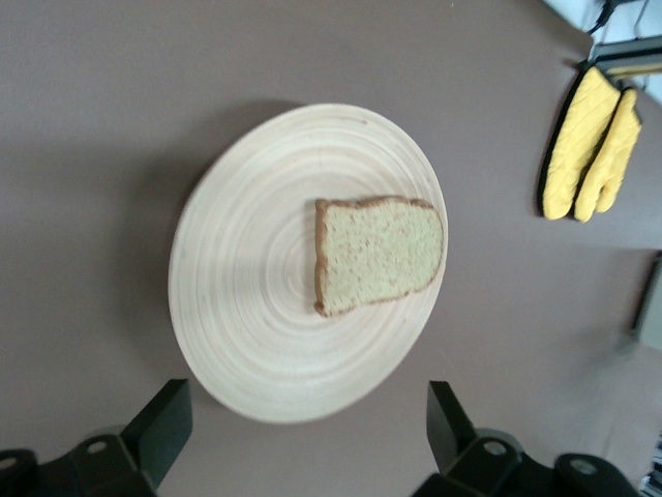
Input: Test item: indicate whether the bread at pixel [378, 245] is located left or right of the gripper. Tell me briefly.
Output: Right, no doubt.
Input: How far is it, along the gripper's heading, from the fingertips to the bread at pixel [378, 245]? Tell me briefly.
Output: It's 25.1 centimeters.
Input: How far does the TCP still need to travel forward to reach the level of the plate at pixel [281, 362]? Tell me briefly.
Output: The plate at pixel [281, 362] is 22.7 centimeters ahead.
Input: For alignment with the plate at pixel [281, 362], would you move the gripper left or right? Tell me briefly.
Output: I'd say left.
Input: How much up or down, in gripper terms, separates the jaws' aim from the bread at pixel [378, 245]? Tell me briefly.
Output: Should be 4.8 centimeters up.
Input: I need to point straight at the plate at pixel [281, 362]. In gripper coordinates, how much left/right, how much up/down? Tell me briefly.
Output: You'd move 4.2 centimeters left and 6.7 centimeters down.
